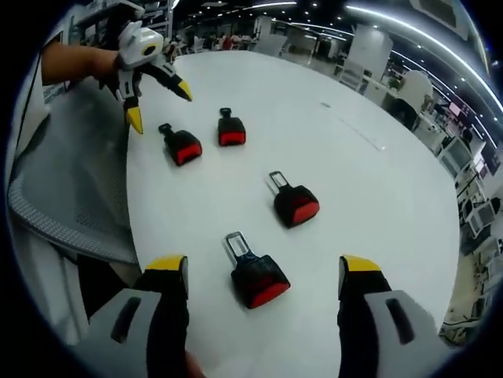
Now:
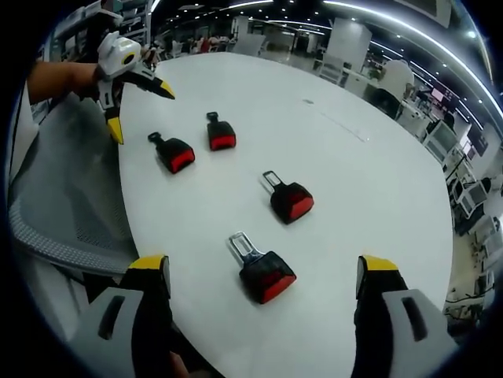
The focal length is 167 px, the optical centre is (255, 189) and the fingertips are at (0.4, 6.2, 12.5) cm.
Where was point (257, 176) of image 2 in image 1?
[263, 175]
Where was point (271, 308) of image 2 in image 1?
[260, 314]
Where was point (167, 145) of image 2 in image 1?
[176, 137]
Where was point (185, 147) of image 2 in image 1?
[193, 140]
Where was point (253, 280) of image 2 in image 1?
[244, 283]
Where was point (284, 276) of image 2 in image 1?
[277, 283]
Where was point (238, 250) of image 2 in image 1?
[233, 250]
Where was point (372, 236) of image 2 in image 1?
[375, 248]
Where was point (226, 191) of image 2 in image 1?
[230, 188]
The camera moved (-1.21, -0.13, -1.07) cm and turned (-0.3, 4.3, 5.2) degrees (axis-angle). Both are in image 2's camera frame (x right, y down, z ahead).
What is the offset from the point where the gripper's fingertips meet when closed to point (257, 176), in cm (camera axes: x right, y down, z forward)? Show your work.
Same point in image 1: (263, 175)
Lens distortion: small
Without the rotation = (263, 175) rotated by (0.3, -4.3, -5.2) degrees = (249, 174)
Shift in x = 249 - 257 = -8 px, too small to triangulate
Depth by eye ≈ 29.2 cm
Right of the camera = (x - centre x) * depth / focal length = (257 - 255) * 29.2 / 167 = 0.3 cm
Down from the camera = (y - centre y) * depth / focal length = (176 - 189) * 29.2 / 167 = -2.3 cm
Offset = (right, down, depth) - fingertips = (0.3, -2.3, 29.2) - (0.4, 6.2, 12.5) = (-0.1, -8.5, 16.7) cm
Would the fingertips close on that exact spot? no
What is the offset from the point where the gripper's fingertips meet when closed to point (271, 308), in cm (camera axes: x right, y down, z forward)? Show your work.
Same point in image 1: (260, 314)
Lens distortion: noticeable, but triangulation still works here
Without the rotation = (260, 314) rotated by (0.3, -4.3, -5.2) degrees = (259, 312)
Shift in x = 259 - 271 = -12 px
Pixels from centre = 259 - 255 = 4 px
Depth = (focal length * move right - pixels from centre * move ahead) / shift = (167 * (-1.21) - 4 * (-1.07)) / (-12) = (-202.07 - (-4.28)) / (-12) = -197.79 / (-12) = 16.5 cm
Right of the camera ≈ 1.9 cm
Down from the camera ≈ 14.4 cm
Offset = (right, down, depth) - fingertips = (1.9, 14.4, 16.5) - (0.4, 6.2, 12.5) = (1.5, 8.2, 4.0) cm
Would the fingertips close on that exact spot? no
